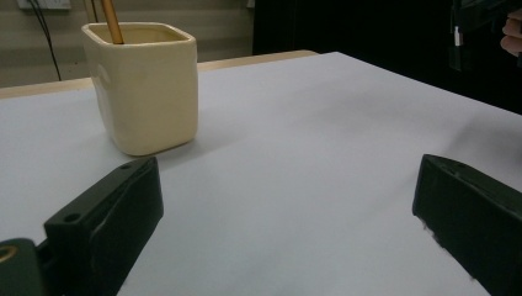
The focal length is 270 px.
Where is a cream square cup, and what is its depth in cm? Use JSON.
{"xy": [144, 70], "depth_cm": 21.9}
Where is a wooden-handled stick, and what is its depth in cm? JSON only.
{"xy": [111, 16], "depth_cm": 18.9}
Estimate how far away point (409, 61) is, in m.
1.04
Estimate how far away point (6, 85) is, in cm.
110.6
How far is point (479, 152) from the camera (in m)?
0.35
